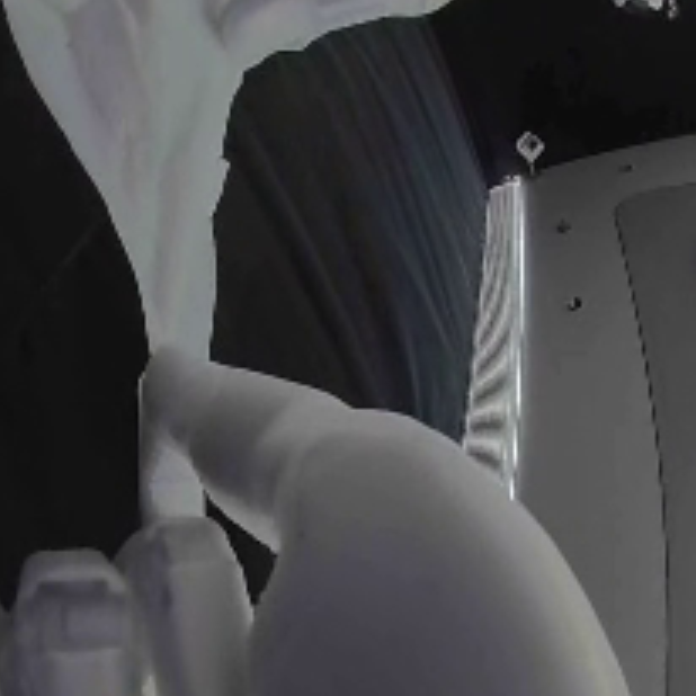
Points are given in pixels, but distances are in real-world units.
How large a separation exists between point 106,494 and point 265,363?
0.401 metres

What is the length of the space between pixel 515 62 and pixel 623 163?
749 millimetres

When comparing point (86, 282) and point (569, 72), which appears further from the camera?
point (569, 72)

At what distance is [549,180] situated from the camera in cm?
275.4

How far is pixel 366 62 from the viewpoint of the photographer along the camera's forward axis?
1536 mm

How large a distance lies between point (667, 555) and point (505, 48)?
229.8 centimetres

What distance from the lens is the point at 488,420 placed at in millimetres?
1887

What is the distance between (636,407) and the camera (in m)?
1.549

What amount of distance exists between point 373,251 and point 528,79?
74.93 inches

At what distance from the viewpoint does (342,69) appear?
1364mm

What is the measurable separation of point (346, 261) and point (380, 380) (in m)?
0.281

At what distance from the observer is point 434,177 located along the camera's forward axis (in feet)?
6.570

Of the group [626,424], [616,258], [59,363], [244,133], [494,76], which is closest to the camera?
[59,363]

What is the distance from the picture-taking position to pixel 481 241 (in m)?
2.665

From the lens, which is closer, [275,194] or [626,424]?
[275,194]

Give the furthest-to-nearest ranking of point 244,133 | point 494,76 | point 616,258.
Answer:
point 494,76, point 616,258, point 244,133

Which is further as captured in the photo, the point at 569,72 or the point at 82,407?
the point at 569,72

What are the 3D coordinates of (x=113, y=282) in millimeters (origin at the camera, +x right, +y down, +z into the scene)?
(-329, -90, 608)

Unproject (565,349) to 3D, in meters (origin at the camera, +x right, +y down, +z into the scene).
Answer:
(0.936, -0.033, 1.905)

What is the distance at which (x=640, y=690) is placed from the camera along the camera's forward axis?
0.970m

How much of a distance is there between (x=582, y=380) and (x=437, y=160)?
973 millimetres

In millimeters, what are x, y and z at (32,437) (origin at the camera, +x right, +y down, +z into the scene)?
(-379, 68, 463)

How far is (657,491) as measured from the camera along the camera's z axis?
1.314m
